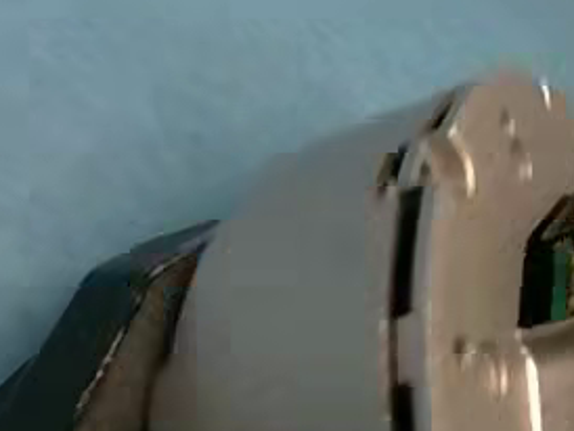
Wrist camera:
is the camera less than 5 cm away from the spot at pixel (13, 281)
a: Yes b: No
b
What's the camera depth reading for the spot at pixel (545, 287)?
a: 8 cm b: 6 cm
a
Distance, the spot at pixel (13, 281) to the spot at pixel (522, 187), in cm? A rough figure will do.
6 cm
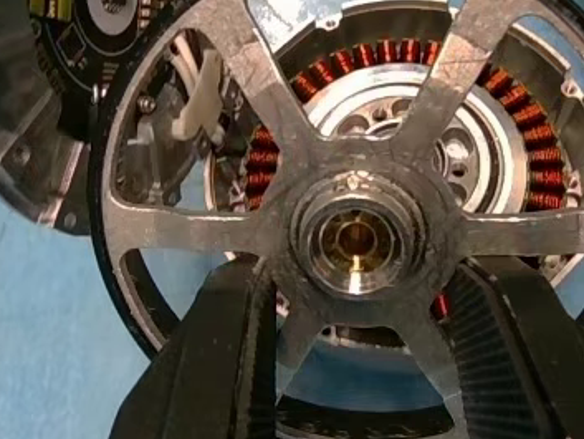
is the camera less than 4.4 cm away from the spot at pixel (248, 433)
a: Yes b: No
b
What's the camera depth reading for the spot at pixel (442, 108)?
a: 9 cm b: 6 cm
a
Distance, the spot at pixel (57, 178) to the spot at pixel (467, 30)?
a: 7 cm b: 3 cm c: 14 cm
a
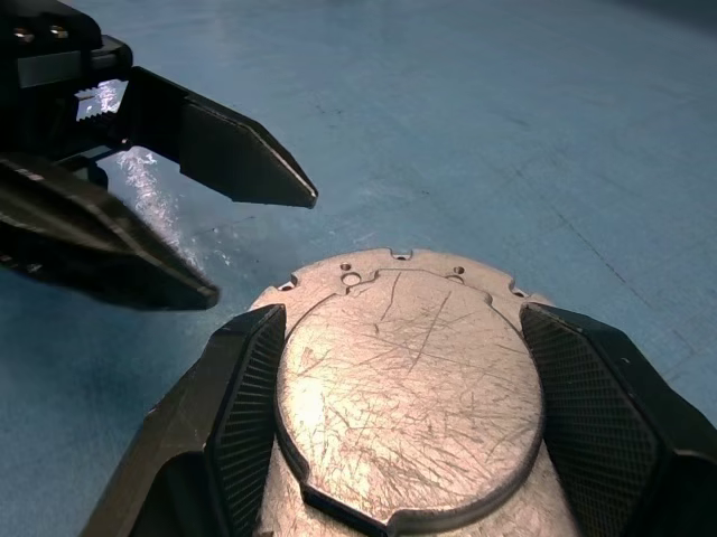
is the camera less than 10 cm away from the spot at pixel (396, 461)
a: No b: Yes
b
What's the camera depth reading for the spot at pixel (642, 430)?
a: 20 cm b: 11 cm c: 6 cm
c
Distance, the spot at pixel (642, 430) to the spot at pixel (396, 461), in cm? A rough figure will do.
4 cm
